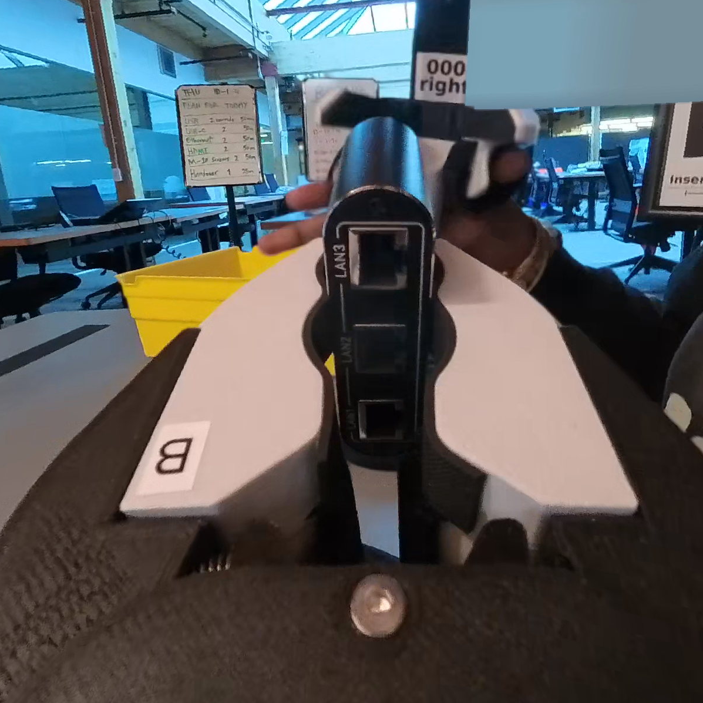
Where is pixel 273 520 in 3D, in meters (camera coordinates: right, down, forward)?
(-0.010, 0.023, 0.073)

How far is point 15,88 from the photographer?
473.3cm

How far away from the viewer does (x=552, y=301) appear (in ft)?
0.978

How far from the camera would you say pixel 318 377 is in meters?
0.084

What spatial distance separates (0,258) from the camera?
241.6 cm

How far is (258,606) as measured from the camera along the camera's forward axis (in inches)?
2.16

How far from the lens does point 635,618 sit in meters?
0.051

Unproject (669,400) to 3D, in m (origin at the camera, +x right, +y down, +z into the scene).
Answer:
(0.162, 0.023, 0.234)

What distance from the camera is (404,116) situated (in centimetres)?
22.8

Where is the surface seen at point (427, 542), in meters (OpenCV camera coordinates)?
(0.018, 0.042, 0.116)

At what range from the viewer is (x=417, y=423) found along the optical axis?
0.397ft

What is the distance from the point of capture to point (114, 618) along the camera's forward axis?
0.183ft
